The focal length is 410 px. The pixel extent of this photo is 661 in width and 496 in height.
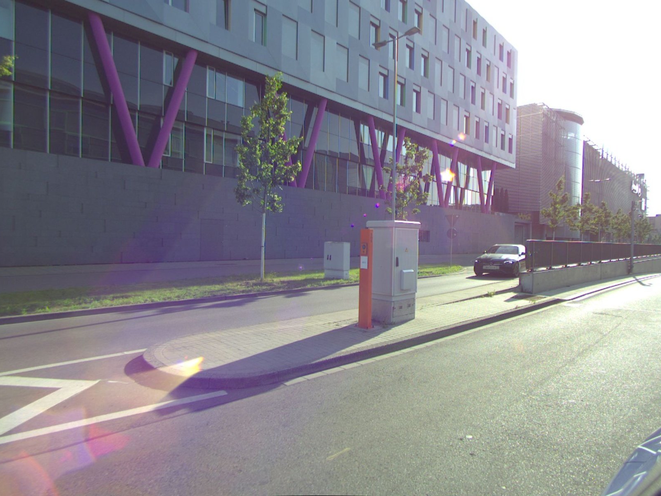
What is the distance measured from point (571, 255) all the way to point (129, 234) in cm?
2047

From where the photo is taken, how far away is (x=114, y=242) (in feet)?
66.4

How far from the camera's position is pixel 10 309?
8069mm

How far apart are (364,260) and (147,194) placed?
17879 mm

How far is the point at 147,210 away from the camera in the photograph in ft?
70.2

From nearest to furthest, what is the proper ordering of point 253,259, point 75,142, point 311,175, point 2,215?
point 2,215 → point 75,142 → point 253,259 → point 311,175

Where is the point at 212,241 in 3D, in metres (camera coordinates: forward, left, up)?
(24.19, 7.02, 0.40)

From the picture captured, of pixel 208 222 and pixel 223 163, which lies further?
pixel 223 163

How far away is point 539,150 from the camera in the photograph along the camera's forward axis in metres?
66.1

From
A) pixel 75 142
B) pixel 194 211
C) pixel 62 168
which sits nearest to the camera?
pixel 62 168

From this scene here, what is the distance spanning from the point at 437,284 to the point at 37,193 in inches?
687

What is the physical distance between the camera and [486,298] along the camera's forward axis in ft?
34.4

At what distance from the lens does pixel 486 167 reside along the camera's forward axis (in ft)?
186

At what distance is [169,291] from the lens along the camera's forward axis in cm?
1134

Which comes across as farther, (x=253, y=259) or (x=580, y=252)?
(x=253, y=259)

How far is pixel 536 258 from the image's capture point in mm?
13857

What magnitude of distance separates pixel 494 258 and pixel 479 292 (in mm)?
8047

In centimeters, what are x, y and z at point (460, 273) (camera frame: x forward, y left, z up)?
(1964, -616, -116)

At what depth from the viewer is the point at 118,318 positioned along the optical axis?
7.84m

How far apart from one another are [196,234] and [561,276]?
18.2 metres

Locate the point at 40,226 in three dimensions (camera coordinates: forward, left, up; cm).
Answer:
(1799, 1292, 92)

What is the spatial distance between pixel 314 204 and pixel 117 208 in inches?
541
